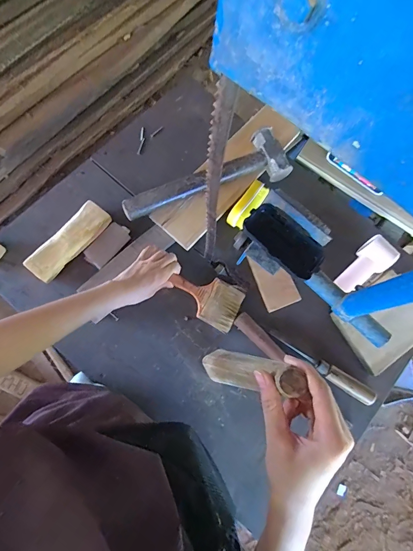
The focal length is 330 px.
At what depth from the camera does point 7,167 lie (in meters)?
1.310

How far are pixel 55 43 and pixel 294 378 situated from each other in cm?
153.4

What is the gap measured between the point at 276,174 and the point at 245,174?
66 mm

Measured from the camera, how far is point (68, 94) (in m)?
1.340

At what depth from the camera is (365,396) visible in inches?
24.45

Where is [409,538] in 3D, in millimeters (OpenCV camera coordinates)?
(820, 1060, 1319)

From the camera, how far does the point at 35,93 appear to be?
126.9 centimetres

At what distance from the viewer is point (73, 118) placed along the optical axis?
1.380 meters

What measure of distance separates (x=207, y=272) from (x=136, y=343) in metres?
0.202

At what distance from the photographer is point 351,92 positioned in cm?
16.4

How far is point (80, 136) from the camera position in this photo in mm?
1415

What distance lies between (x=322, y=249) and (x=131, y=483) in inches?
13.10

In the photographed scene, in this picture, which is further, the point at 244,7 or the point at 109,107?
the point at 109,107

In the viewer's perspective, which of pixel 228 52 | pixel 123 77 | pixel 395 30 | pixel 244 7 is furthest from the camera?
pixel 123 77

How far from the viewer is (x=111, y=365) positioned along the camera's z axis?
625mm

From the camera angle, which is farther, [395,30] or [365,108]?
[365,108]

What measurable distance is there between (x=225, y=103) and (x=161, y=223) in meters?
0.449

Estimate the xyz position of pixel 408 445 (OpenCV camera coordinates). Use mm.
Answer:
(881, 738, 1423)

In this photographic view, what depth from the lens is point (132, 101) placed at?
4.852 feet

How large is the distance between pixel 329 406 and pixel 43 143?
1.478m

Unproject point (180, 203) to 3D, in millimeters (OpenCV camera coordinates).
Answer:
(-51, -145, 660)

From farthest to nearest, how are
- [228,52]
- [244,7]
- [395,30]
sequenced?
[228,52], [244,7], [395,30]

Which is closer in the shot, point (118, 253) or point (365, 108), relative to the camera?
point (365, 108)
